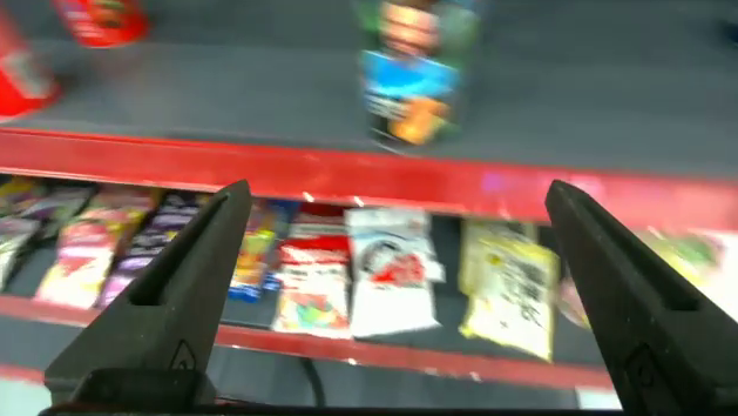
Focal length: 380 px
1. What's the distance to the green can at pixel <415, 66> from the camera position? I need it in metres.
0.230 m
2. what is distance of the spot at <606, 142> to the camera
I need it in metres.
0.290 m
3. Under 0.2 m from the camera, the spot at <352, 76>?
No
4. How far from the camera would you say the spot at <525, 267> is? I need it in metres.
0.673 m
